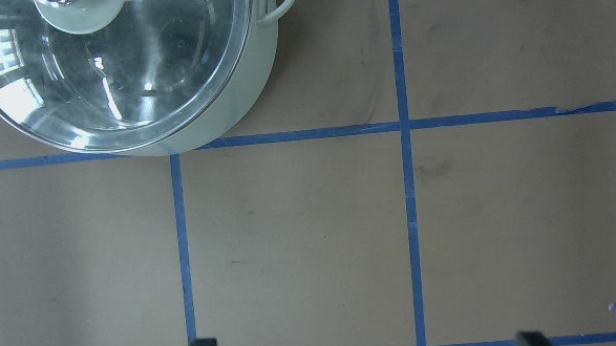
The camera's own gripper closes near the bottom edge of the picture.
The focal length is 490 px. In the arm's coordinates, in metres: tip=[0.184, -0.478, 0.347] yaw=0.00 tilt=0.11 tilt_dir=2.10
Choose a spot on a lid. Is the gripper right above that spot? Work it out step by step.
Lid: pixel (78, 49)
Going straight down, the gripper lands at: (358, 221)
Error right in the image ≈ -0.255 m
Error up in the image ≈ 0.169 m
Image right, in the arm's axes = (cos(yaw), sin(yaw)) = (cos(0.00), sin(0.00)) = (1.000, 0.000)
Image up, in the arm's axes = (-sin(yaw), cos(yaw)) = (0.000, 1.000)
Move = error right × image right + error up × image up = -0.255 × (1.000, 0.000) + 0.169 × (0.000, 1.000) = (-0.255, 0.169) m
Goal = tip + move = (0.184, -0.478) + (-0.255, 0.169) = (-0.071, -0.309) m
Distance to move = √((-0.255)² + 0.169²) = 0.306 m
Lined up (within 0.02 m)? 0.306 ≥ 0.02, so no
